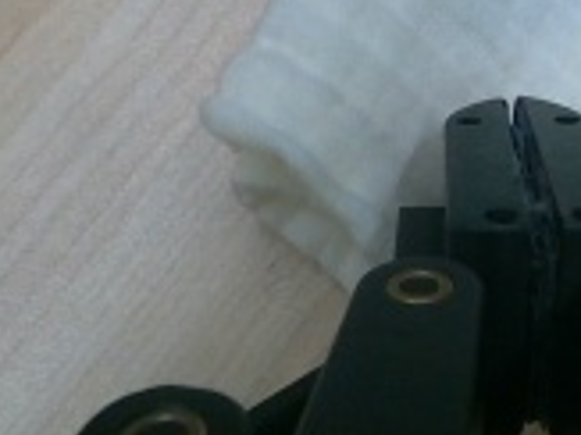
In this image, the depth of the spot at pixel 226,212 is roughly 11.9 cm.
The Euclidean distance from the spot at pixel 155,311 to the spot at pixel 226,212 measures 1.7 cm.
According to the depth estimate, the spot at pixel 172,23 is 12.7 cm from the camera.
